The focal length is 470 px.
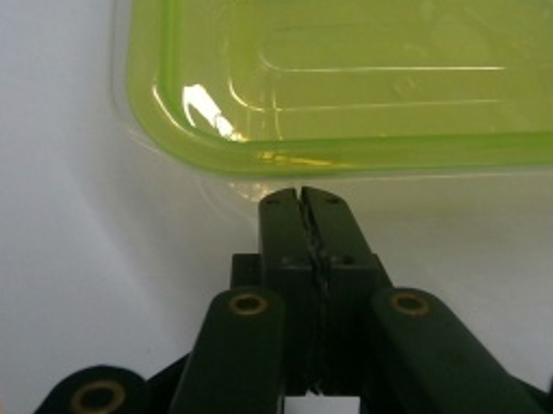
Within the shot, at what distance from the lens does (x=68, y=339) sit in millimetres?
122

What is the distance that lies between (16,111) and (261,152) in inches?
3.45

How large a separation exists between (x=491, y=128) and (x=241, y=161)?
0.260 ft

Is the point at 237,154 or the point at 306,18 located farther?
the point at 306,18

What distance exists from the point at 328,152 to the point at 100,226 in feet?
0.227

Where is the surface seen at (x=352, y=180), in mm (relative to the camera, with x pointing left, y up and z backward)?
(-21, 7, -133)

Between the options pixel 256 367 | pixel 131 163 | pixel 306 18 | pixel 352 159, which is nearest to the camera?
pixel 256 367

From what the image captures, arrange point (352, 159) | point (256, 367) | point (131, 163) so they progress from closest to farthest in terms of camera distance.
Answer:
point (256, 367)
point (352, 159)
point (131, 163)

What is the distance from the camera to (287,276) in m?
0.078

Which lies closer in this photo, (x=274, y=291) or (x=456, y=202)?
(x=274, y=291)

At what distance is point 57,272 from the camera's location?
5.05 inches

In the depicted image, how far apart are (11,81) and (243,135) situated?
8.3 centimetres

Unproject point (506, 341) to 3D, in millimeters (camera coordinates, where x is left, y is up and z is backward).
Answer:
(-55, -32, -114)

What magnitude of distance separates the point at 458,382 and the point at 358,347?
0.075ft

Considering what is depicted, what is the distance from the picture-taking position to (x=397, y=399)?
64 mm

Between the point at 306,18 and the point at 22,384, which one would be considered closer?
the point at 22,384

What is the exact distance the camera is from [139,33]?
15.8cm

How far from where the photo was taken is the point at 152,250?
132 mm

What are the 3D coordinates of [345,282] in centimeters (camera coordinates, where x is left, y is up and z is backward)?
(-1.1, -1.2, -7.7)

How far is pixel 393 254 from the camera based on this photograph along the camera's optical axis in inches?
4.72

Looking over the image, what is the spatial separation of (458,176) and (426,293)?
69mm

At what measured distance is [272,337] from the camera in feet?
0.213

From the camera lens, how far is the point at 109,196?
0.457 ft
